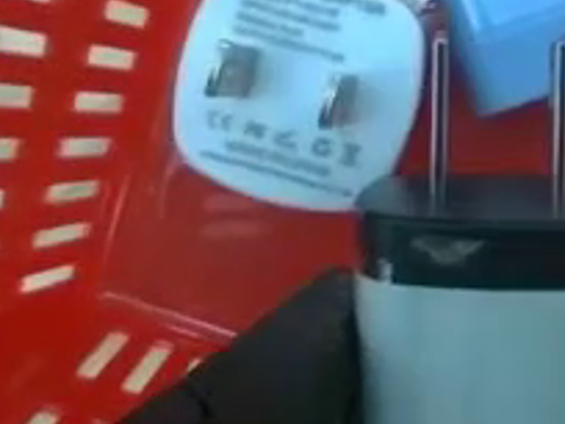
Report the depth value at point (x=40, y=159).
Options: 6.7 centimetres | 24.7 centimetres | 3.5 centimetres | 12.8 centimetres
12.8 centimetres
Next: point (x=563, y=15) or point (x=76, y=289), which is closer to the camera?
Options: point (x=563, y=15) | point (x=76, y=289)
point (x=563, y=15)
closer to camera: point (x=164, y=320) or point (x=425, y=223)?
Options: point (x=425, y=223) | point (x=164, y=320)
point (x=425, y=223)
